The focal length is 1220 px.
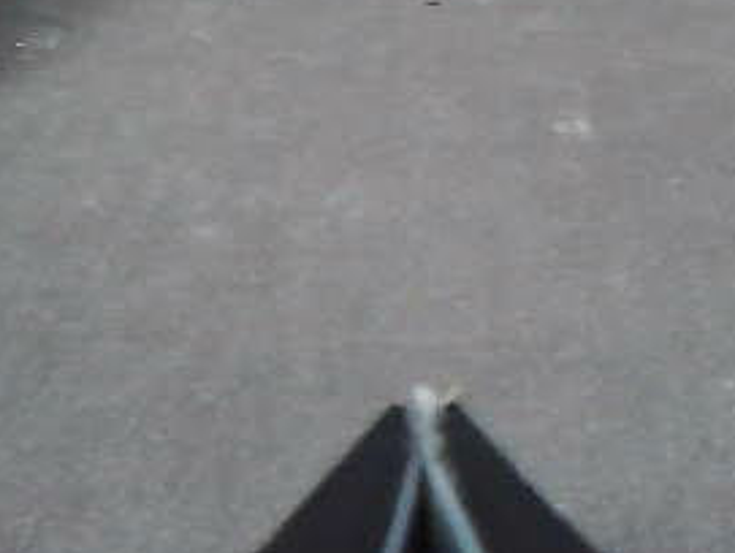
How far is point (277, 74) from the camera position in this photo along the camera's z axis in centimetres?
43.7

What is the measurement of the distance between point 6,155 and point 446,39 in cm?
16.6

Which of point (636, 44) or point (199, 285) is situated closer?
point (199, 285)

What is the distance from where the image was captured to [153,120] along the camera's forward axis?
41.2 centimetres

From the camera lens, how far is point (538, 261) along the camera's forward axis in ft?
1.138

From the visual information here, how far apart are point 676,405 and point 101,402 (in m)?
0.140

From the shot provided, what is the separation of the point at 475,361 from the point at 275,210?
0.290 feet

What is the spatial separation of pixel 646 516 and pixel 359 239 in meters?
0.123

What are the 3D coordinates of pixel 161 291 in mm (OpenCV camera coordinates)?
(-56, 4, 337)

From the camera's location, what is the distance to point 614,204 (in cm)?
36.9

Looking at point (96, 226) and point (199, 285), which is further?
point (96, 226)

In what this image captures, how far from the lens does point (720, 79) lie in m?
0.430

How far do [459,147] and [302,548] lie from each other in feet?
1.013

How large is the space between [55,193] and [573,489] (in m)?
0.186

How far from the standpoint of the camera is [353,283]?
0.340m

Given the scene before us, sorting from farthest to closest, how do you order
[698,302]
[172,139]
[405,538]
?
[172,139]
[698,302]
[405,538]

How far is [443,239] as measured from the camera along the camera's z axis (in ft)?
1.167

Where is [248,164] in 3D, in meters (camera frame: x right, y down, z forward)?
(-0.038, -0.036, 0.389)

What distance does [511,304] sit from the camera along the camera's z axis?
0.331m

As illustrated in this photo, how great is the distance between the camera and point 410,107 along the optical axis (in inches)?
16.45

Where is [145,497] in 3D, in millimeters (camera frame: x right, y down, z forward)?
(-49, 49, 279)

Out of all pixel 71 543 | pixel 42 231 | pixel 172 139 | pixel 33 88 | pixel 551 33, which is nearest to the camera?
pixel 71 543

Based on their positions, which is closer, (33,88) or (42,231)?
(42,231)
